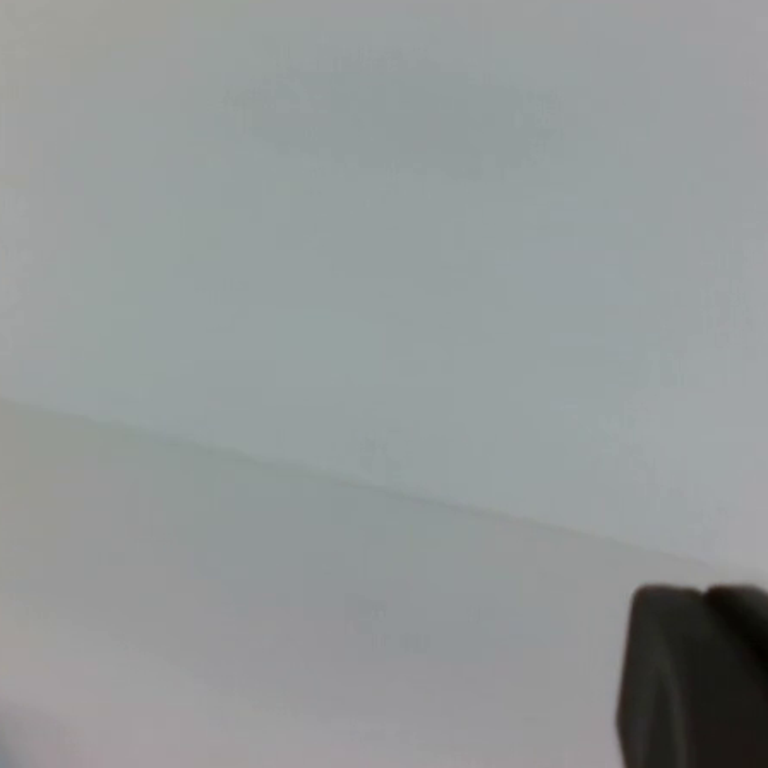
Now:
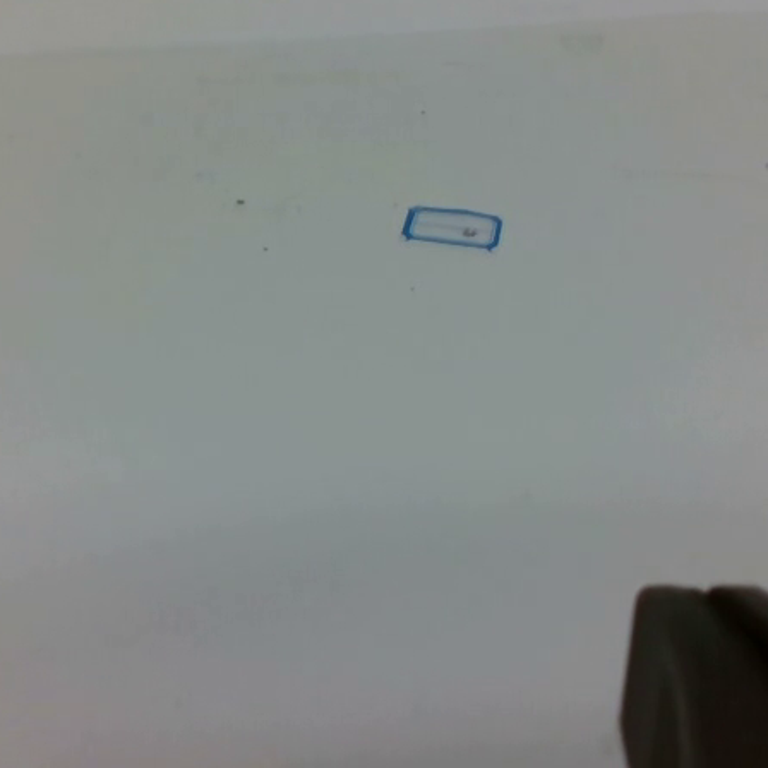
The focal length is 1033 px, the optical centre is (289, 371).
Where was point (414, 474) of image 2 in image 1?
out of view
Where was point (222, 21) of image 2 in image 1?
[602, 524]
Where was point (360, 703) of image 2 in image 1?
out of view
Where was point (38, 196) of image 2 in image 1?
[402, 700]
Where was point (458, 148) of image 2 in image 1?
out of view
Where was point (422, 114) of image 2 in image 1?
out of view
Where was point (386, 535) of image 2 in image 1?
out of view
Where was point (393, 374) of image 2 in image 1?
out of view
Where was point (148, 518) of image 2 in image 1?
out of view
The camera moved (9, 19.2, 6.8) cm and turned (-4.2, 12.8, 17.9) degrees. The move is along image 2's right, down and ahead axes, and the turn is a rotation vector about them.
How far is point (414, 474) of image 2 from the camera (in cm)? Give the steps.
Match in image 1: out of view, so can't triangulate
Depth by eye ≈ 32.8 cm
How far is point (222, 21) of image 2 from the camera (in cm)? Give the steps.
Match in image 1: (602, 524)
Lens distortion: small
Corrected for the turn = (602, 524) rotated by (4.2, -12.8, -17.9) degrees = (383, 380)
Shift in y = 380 - 21 = 359 px
Pixels from centre = 380 - 371 = 9 px
Depth = (focal length × move down - pixels from centre × move ahead) / shift = (1033 × 19.2 - 9 × 6.8) / 359 = (19833.6 - 61.2) / 359 = 19772.4 / 359 = 55.1 cm
